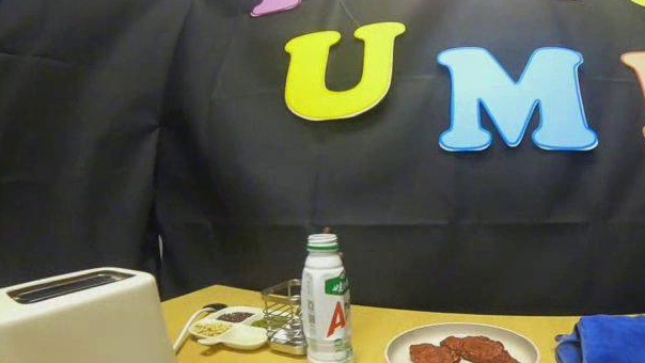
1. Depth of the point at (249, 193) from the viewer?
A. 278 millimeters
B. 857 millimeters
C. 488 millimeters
B
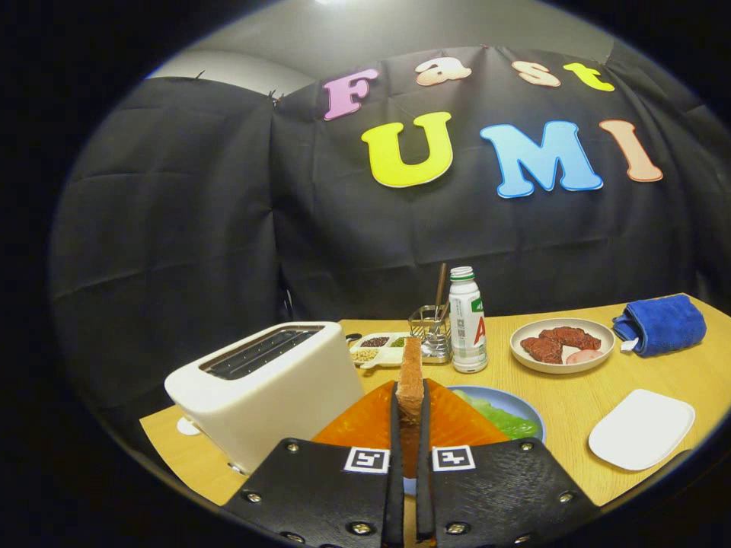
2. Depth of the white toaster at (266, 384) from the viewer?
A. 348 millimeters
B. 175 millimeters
B
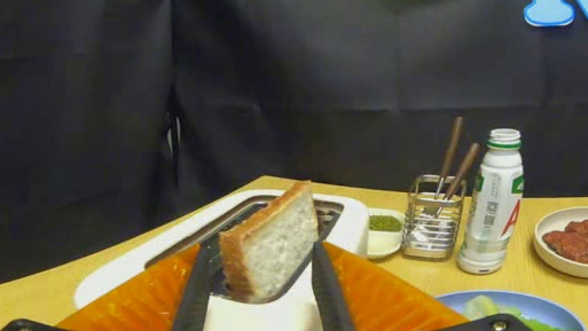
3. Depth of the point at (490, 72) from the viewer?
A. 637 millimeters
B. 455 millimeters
A
